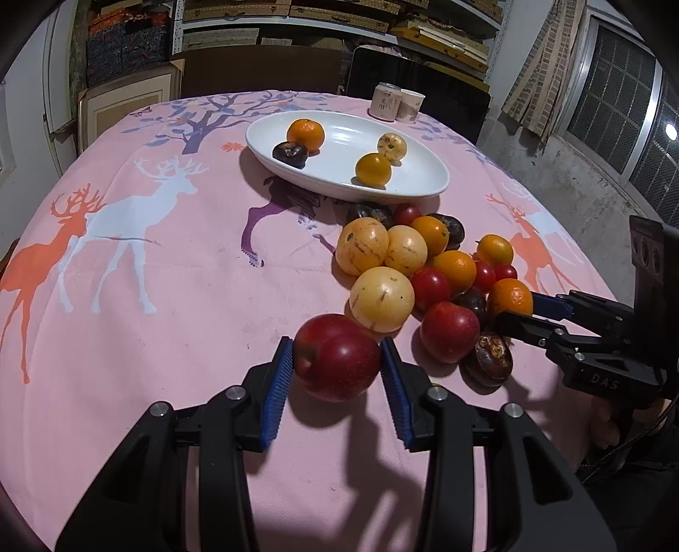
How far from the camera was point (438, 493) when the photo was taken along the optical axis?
1.61 inches

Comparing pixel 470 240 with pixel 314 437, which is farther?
pixel 470 240

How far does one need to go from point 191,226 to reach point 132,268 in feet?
0.210

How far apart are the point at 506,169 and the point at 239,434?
192.1 centimetres

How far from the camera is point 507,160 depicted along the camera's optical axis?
1334 mm

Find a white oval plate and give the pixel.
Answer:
(424,187)

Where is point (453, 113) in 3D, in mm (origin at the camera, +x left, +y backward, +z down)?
(-750, -1296, -1062)

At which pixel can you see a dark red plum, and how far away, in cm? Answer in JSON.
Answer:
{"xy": [337, 359], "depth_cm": 10.1}

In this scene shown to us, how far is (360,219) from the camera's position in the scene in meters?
0.183

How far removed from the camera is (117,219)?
0.579 feet

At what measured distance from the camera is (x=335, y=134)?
362 millimetres

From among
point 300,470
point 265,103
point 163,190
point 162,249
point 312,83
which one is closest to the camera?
point 300,470

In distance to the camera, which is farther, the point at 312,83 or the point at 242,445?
the point at 312,83

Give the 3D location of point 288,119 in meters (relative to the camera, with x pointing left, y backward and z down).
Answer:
(0.070, -0.328, -0.236)

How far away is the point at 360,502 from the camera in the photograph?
3.71 inches

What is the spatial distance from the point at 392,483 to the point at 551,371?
0.572 feet

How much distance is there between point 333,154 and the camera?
31.3 centimetres

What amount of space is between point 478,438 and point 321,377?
0.065 metres

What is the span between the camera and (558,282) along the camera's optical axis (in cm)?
25.7
